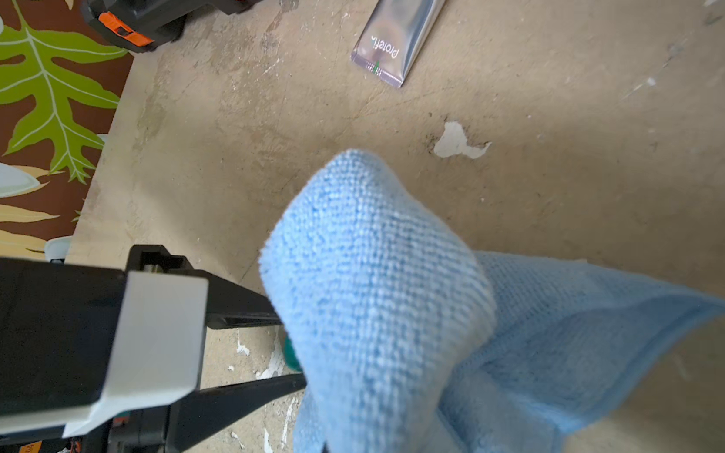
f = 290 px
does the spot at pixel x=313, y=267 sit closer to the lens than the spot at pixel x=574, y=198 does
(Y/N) Y
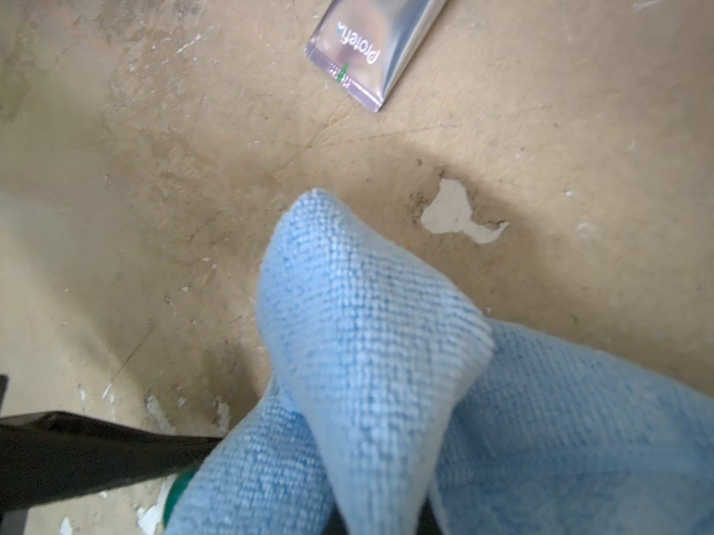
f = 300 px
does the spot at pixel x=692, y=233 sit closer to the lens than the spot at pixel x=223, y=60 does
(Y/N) Y
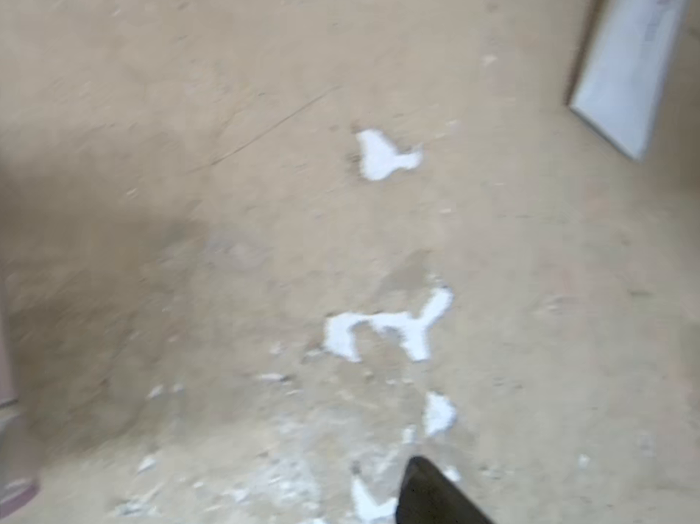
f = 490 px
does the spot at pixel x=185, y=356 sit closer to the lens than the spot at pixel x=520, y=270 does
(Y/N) Y
